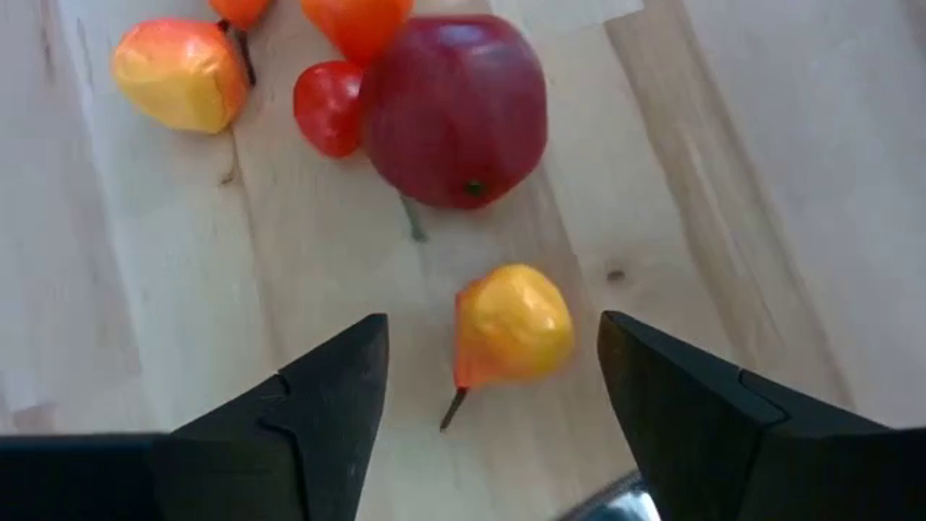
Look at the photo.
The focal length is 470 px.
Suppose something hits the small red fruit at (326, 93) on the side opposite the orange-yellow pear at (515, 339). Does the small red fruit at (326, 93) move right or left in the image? right
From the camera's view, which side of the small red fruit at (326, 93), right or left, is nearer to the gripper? right
